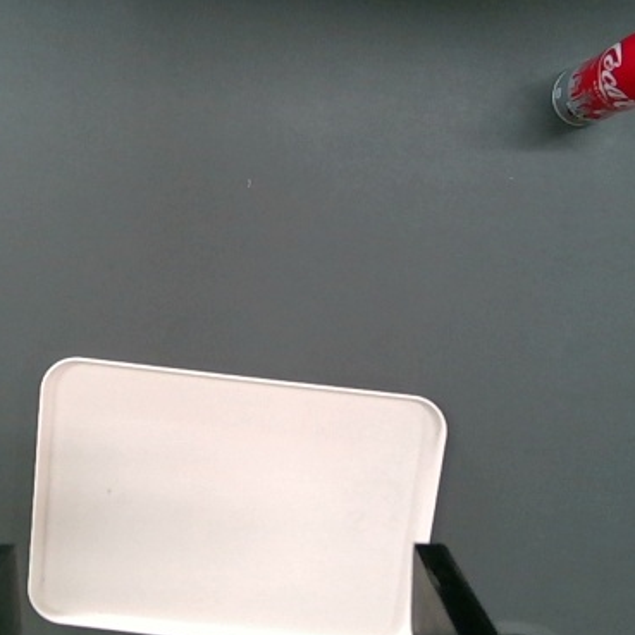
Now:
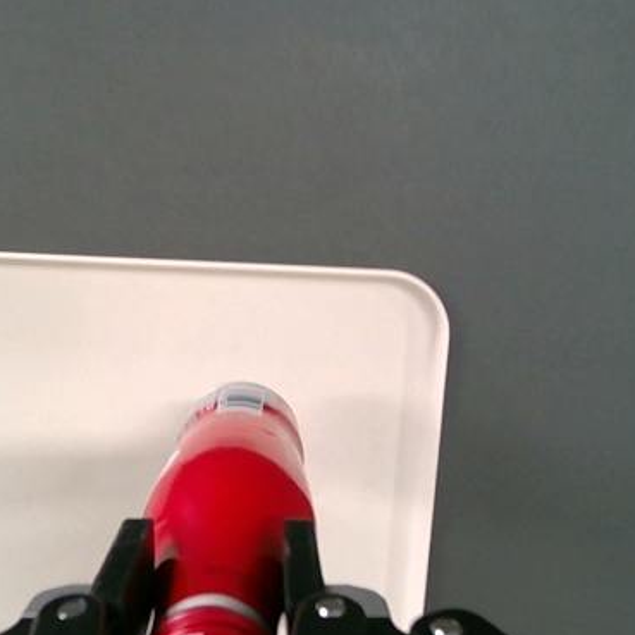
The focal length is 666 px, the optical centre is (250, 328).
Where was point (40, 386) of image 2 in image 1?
[202, 452]
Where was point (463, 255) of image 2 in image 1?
[456, 391]
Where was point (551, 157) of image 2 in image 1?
[510, 338]
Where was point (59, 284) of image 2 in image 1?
[219, 394]
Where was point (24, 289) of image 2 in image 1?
[198, 396]
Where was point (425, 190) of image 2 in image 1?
[436, 353]
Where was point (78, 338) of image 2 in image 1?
[227, 425]
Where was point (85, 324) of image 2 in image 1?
[232, 418]
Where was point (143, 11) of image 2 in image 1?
[280, 243]
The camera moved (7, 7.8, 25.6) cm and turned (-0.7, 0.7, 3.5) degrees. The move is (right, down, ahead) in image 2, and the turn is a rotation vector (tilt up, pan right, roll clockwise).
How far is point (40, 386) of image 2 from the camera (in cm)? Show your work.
Same point in image 1: (202, 452)
Lens distortion: small
Corrected for the turn = (202, 452) rotated by (0.7, -0.7, -3.5) degrees = (201, 447)
Parallax in x = 201 − 40 = 161 px
Pixels from centre = 201 − 250 = -49 px
Depth = (focal length × move right − pixels from centre × move ahead) ÷ parallax = (666 × 7 − (-49) × 25.6) ÷ 161 = (4662 − (-1254.4)) ÷ 161 = 5916.4 ÷ 161 = 36.7 cm
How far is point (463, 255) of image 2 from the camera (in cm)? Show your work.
Same point in image 1: (456, 391)
Lens distortion: small
Corrected for the turn = (456, 391) rotated by (0.7, -0.7, -3.5) degrees = (450, 370)
Parallax in y = 370 − 255 = 115 px
Pixels from centre = 370 − 328 = 42 px
Depth = (focal length × move down − pixels from centre × move ahead) ÷ parallax = (666 × 7.8 − 42 × 25.6) ÷ 115 = (5194.8 − 1075.2) ÷ 115 = 4119.6 ÷ 115 = 35.8 cm
